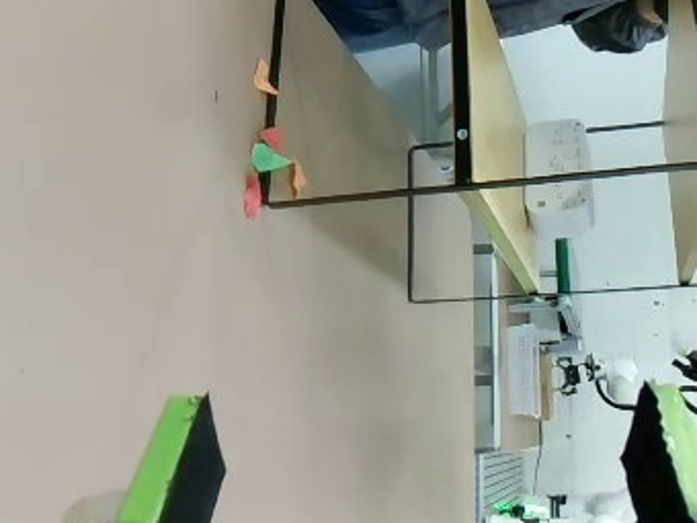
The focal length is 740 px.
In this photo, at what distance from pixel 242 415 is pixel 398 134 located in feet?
1.645

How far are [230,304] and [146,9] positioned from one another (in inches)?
7.96

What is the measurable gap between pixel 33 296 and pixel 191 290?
0.141m

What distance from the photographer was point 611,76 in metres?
2.935

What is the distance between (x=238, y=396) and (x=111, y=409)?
0.454 feet

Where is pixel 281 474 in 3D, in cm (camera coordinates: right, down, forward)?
(-5.1, 16.5, 55.6)

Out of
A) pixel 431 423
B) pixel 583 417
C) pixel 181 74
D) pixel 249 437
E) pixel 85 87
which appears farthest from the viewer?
pixel 583 417

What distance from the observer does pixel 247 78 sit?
0.539 meters

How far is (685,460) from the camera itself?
11.1 centimetres

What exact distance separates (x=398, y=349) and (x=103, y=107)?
1.783ft

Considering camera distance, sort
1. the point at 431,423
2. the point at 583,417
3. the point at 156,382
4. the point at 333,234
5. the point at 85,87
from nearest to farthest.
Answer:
the point at 85,87 < the point at 156,382 < the point at 333,234 < the point at 431,423 < the point at 583,417

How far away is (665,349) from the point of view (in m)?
3.406

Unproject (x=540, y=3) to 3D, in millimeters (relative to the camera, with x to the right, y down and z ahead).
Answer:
(227, -302, 817)

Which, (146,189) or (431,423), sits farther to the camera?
(431,423)

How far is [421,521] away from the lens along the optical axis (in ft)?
2.988

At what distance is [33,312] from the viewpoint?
324 millimetres

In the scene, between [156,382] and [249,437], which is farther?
[249,437]

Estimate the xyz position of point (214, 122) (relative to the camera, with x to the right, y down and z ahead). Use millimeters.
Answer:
(-91, -94, 490)

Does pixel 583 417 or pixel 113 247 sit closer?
pixel 113 247

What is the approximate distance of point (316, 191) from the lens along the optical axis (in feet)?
2.150

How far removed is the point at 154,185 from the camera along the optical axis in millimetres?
422

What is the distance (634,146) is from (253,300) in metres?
3.063

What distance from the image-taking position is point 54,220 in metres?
0.341
